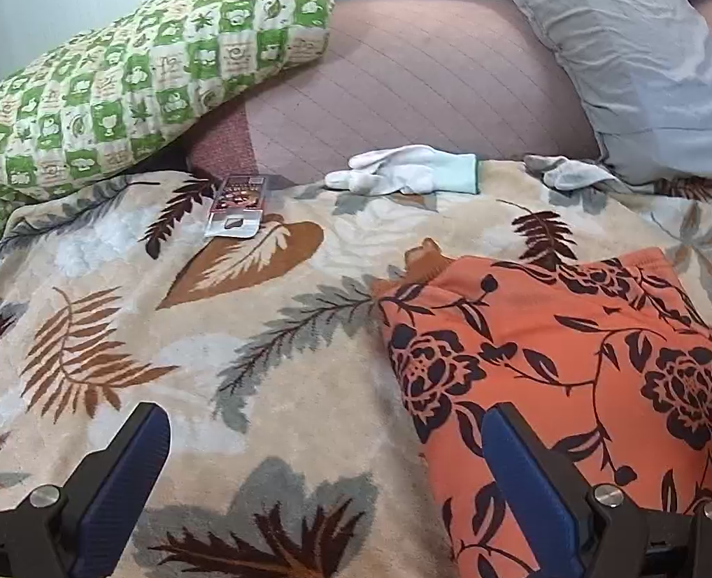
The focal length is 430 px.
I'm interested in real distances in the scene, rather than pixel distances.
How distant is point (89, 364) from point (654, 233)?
1.849 ft

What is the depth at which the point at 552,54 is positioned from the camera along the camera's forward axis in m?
0.462

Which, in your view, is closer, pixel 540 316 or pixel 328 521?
pixel 328 521

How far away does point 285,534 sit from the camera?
202mm

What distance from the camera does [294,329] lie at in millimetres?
320

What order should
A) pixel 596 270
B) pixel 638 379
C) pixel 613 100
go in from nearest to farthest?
pixel 638 379, pixel 596 270, pixel 613 100

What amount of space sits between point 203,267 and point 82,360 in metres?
0.143

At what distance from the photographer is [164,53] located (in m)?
0.361

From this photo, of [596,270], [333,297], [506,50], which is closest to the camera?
[596,270]

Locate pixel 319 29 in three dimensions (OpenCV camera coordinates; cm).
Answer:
(-3.4, -27.2, 38.8)

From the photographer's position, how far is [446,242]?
39.0 cm

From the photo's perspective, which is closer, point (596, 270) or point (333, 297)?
point (596, 270)

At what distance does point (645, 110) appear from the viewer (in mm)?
356

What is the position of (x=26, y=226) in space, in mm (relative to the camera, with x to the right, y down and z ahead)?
(-407, -79, 414)

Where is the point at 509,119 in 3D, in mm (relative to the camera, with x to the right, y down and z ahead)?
(197, -213, 488)

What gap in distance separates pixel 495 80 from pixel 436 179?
0.531 feet

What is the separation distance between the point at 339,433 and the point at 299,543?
0.074 meters

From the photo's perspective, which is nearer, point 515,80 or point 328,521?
point 328,521

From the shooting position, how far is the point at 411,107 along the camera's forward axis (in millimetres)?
478

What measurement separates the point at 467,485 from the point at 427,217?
0.943 feet

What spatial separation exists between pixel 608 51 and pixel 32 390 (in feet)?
2.158

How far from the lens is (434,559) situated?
0.619 feet

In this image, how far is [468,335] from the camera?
0.240 metres
